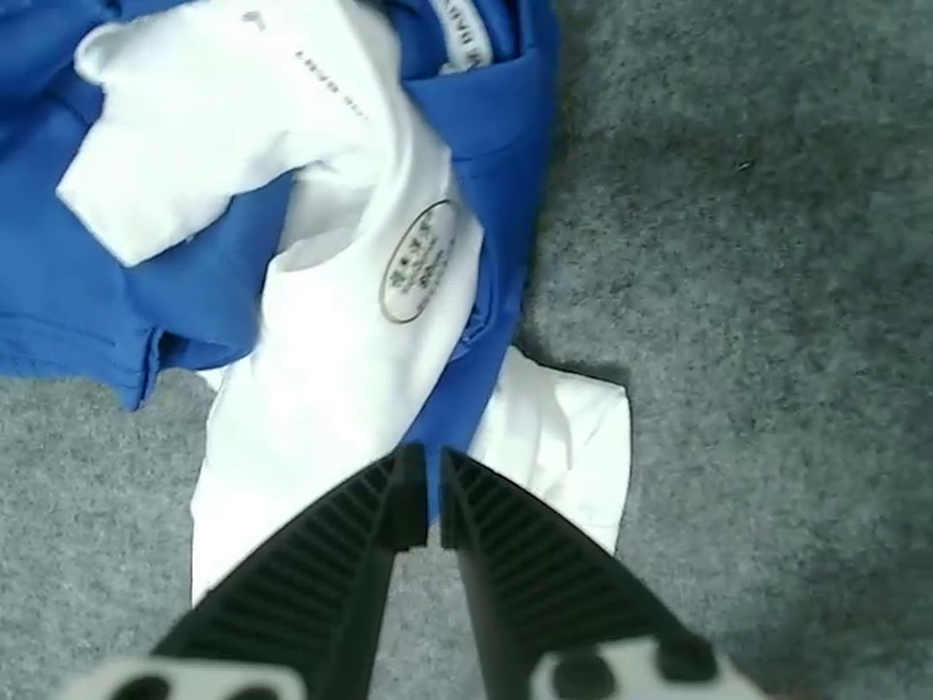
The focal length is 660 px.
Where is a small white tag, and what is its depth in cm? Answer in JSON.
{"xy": [468, 43], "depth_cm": 16.1}
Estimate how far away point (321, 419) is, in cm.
17.6
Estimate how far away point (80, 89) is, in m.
0.20
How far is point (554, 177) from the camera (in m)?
0.22
